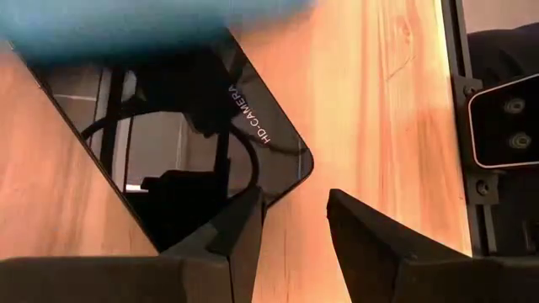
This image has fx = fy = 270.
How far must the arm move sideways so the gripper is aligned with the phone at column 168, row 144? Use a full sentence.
In the left-right direction, the phone at column 168, row 144 is displaced from the claw by 4.8 centimetres to the left.
